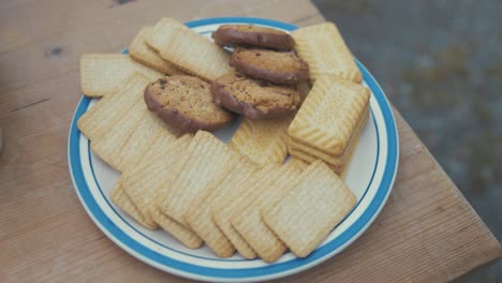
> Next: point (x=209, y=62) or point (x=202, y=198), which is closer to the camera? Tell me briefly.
Going with point (x=202, y=198).
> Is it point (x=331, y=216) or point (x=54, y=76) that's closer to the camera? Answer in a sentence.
Point (x=331, y=216) is closer to the camera.
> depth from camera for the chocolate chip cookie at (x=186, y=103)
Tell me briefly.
About 21.7 inches from the camera.
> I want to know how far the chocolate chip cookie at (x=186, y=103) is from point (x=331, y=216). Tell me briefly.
Straight line: 4.9 inches.
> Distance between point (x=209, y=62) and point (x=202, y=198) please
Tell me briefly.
Looks like 4.7 inches.
